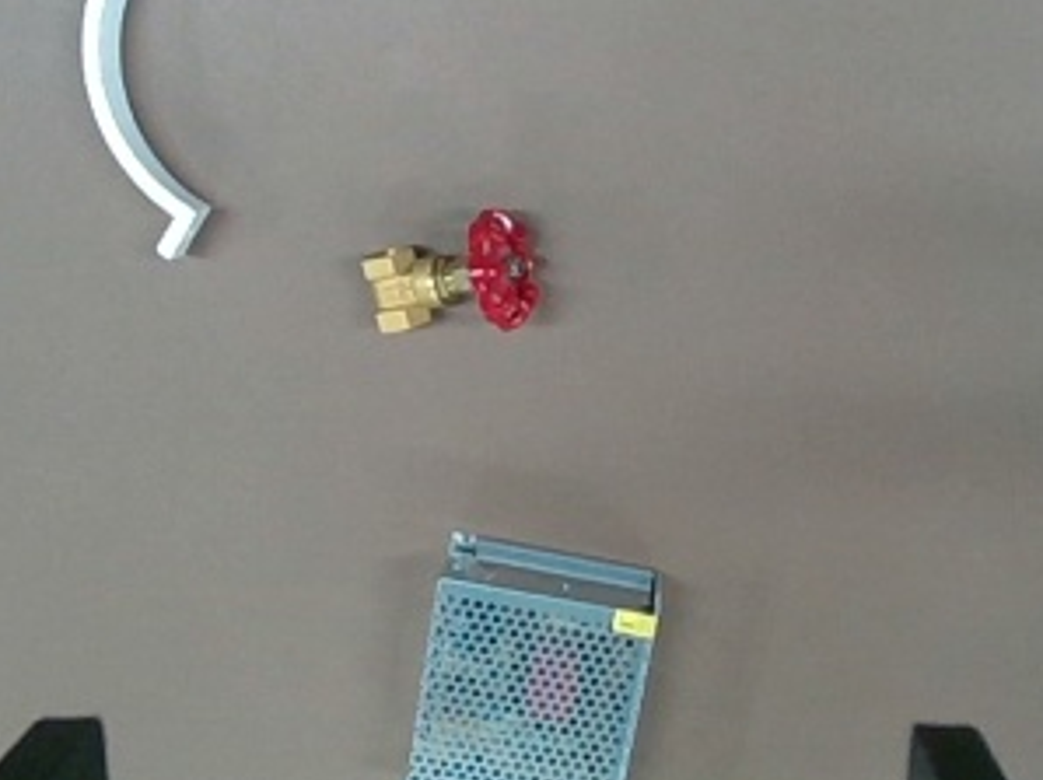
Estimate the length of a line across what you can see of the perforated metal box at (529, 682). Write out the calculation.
Real size ≈ 9.9 cm
Edge pixels: (426, 662), (639, 705)
Size in the image = sqrt((639 - 426)^2 + (705 - 662)^2) = 217 px
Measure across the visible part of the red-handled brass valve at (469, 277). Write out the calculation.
Real size ≈ 7.2 cm
Edge pixels: (375, 303), (534, 261)
Size in the image = sqrt((534 - 375)^2 + (303 - 261)^2) = 164 px
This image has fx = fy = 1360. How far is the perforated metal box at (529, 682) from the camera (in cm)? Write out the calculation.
Distance from the camera = focal length * real size / size in the image = 1360 * 9.9 / 217 = 62.0 cm
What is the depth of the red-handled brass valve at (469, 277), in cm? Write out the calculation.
Distance from the camera = focal length * real size / size in the image = 1360 * 7.2 / 164 = 59.7 cm
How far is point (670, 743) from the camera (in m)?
0.65
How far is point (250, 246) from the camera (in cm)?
61.2
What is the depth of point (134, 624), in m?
0.65
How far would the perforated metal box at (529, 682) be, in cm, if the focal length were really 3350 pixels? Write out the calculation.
Distance from the camera = focal length * real size / size in the image = 3350 * 9.9 / 217 = 152.8 cm
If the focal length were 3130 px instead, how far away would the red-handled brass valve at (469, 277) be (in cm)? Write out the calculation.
Distance from the camera = focal length * real size / size in the image = 3130 * 7.2 / 164 = 137.4 cm
